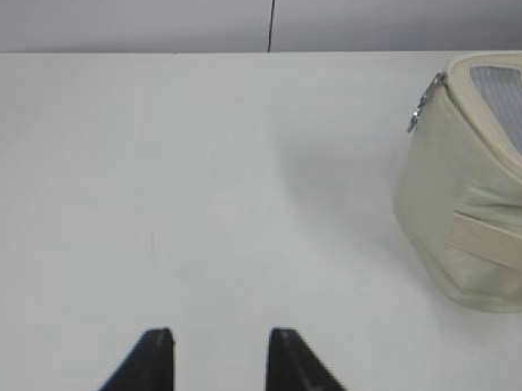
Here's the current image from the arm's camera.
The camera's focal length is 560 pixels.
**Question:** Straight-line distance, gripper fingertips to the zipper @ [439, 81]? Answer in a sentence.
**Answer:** Measured from the fingertips, the zipper @ [439, 81] is 0.354 m away.

